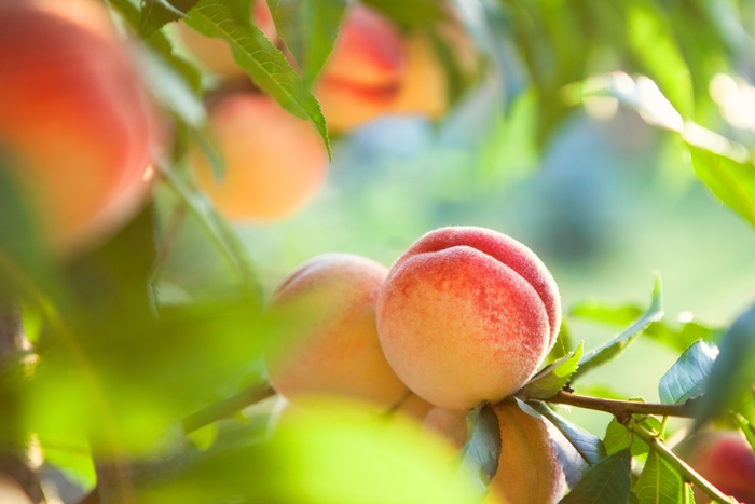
The estimated width of the peach @ column 466, row 315 is 7.0 centimetres.
The segment joining the stem @ column 622, row 406 and the peach @ column 466, row 315 has a length of 6.7 centimetres.
The z-distance from the camera to the peach @ column 466, row 315 is 42.8 centimetres.
